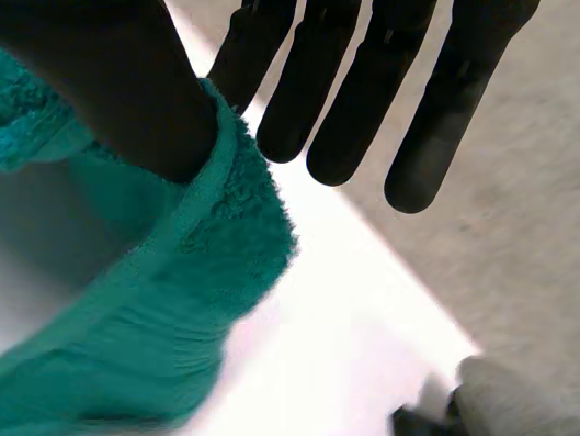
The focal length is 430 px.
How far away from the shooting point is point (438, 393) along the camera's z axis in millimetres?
484

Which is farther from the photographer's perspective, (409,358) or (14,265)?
(409,358)

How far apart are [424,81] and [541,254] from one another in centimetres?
28.4

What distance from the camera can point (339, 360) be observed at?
402mm

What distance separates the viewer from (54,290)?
25.5 cm

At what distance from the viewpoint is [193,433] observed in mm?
263

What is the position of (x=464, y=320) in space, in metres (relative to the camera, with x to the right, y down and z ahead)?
(0.263, 0.153, 0.666)

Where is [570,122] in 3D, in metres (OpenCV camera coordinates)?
(0.354, -0.121, 0.546)

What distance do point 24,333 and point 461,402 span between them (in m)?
0.355

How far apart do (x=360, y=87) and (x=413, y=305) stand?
0.518 metres

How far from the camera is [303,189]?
1.997 feet

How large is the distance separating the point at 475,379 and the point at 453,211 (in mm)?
298

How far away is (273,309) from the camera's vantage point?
38.8 centimetres

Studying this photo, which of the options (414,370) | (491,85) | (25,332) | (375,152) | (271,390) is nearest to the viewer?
(25,332)

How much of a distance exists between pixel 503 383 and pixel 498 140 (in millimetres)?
339

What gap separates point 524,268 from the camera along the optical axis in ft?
2.007

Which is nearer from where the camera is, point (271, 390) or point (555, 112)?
point (271, 390)

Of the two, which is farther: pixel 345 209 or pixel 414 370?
pixel 345 209

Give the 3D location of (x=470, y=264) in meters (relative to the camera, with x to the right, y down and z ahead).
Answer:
(0.263, 0.067, 0.640)

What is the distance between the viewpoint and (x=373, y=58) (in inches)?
5.07

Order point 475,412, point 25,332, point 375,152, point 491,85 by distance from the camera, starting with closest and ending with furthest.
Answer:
point 25,332, point 475,412, point 491,85, point 375,152

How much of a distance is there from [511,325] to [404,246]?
0.611 ft

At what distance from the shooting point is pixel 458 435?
37.2 cm
